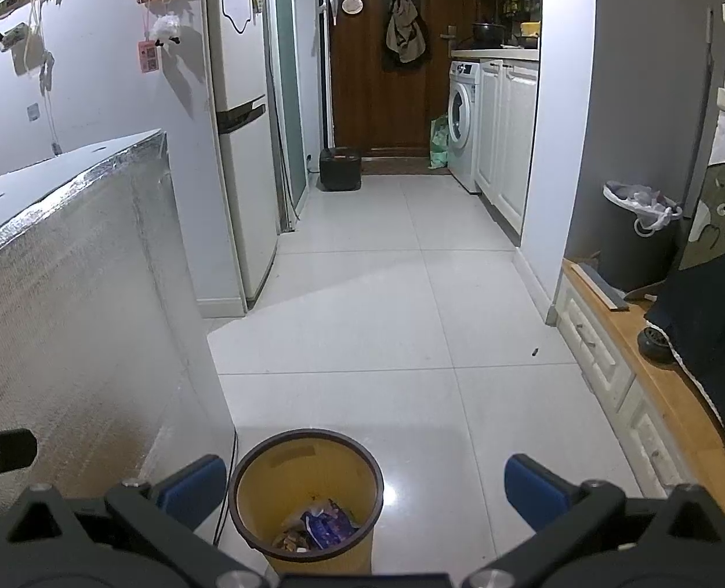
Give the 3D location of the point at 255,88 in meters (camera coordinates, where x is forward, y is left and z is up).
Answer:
(1.417, 0.385, 0.758)

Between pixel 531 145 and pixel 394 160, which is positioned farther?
pixel 394 160

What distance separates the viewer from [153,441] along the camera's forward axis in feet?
1.839

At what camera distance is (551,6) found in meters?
1.124

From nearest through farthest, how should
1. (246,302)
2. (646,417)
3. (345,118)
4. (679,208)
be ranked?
(646,417)
(679,208)
(246,302)
(345,118)

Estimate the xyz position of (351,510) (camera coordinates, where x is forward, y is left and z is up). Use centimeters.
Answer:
(76.6, 2.3, -42.1)

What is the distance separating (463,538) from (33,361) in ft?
2.677

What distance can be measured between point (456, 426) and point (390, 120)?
2.608m

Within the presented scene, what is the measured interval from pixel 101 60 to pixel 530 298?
1686mm

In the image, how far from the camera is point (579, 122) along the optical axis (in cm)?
108.7

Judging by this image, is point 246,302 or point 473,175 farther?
point 473,175

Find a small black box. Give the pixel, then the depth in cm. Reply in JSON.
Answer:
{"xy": [340, 168], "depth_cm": 258.5}

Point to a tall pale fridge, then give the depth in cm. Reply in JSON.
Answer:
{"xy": [238, 124], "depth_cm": 126.0}

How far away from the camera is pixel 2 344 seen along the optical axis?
0.283 metres

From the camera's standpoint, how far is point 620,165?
1065 mm

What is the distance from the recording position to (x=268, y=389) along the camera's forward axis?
1168 millimetres

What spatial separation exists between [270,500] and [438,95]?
9.912 feet

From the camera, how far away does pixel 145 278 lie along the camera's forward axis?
58.3cm

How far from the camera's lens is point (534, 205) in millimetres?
1524
